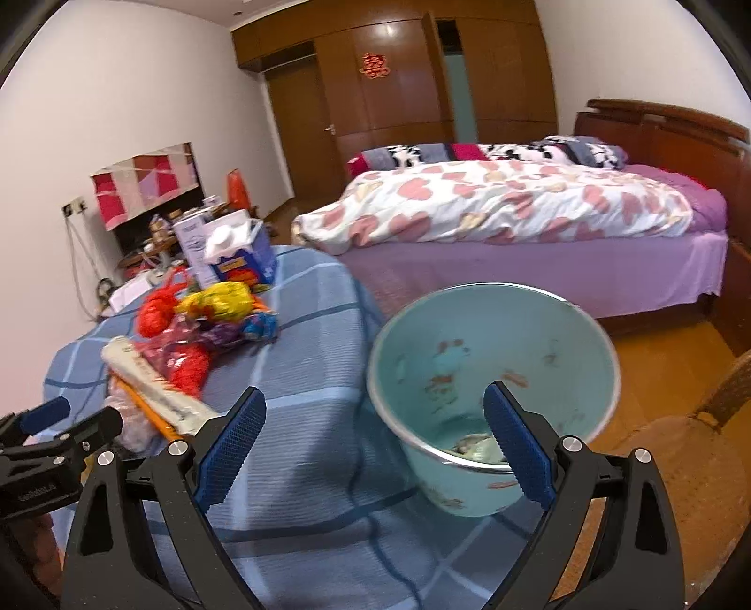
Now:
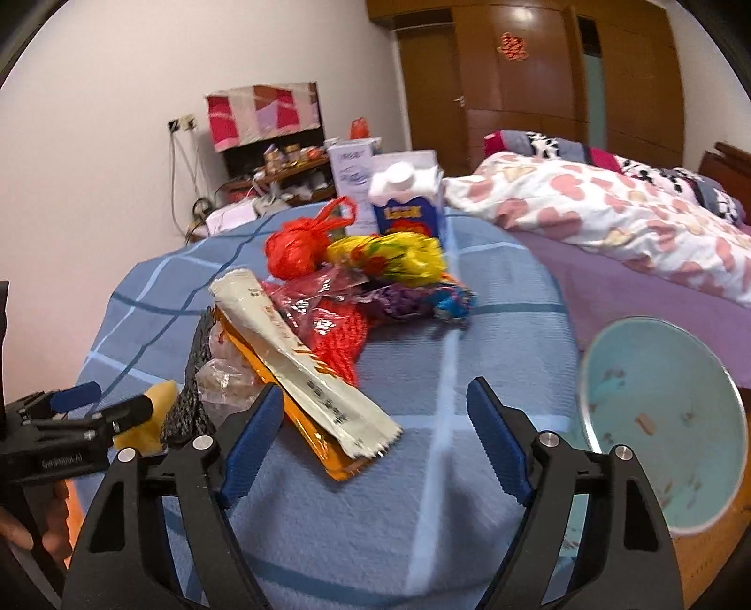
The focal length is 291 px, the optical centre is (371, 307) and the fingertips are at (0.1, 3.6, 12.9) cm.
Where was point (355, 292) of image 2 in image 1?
[195, 335]
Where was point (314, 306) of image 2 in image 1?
[169, 351]
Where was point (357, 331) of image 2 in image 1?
[199, 362]
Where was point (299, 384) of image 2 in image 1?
[156, 401]
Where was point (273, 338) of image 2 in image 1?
[139, 376]
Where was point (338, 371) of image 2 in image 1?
[186, 390]
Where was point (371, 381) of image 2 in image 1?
[213, 395]
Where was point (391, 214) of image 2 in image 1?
[224, 268]
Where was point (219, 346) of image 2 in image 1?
[115, 390]
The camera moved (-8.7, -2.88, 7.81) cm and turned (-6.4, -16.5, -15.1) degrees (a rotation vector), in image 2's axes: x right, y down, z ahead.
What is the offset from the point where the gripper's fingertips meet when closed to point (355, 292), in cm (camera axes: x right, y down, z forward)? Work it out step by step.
In image 1: (195, 335)
Lens distortion: too large to triangulate
Depth by eye: about 21.7 cm
Right of the camera = (x - centre x) * depth / focal length = (355 - 371) * 21.7 / 291 = -1.2 cm
Down from the camera = (y - centre y) * depth / focal length = (292 - 307) * 21.7 / 291 = -1.1 cm
Offset = (right, down, depth) - fingertips = (-1.2, -1.1, 21.7) - (0.1, 3.6, 12.9) = (-1.3, -4.7, 8.8) cm
If I closed now, would that point be between the fingertips? no
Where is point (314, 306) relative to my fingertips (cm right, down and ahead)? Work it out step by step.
In image 1: (169, 351)
Lens distortion: too large to triangulate
Depth by eye: about 19.5 cm
Right of the camera = (x - centre x) * depth / focal length = (314 - 371) * 19.5 / 291 = -3.8 cm
Down from the camera = (y - centre y) * depth / focal length = (306 - 307) * 19.5 / 291 = -0.1 cm
Offset = (right, down, depth) - fingertips = (-3.8, -0.1, 19.5) - (0.1, 3.6, 12.9) = (-3.9, -3.7, 6.6) cm
If I closed now, would that point be between the fingertips? no
